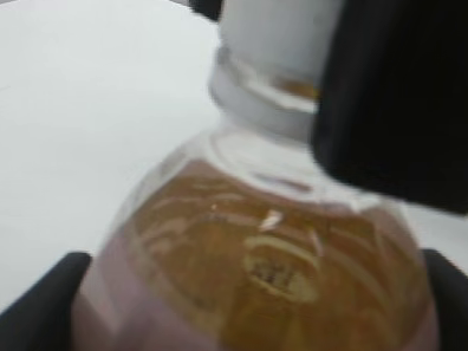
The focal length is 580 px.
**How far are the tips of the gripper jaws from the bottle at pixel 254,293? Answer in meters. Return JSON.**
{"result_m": 0.043}

